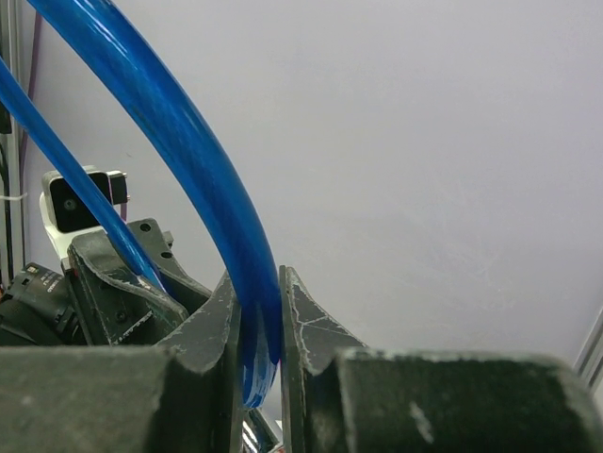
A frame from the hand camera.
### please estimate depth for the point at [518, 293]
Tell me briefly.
Measured from the camera, the point at [518, 293] is 735 mm away.

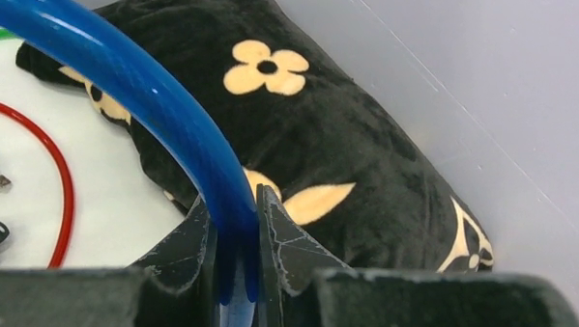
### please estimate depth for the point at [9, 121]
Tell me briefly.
Measured from the camera, the point at [9, 121] is 548 mm away.

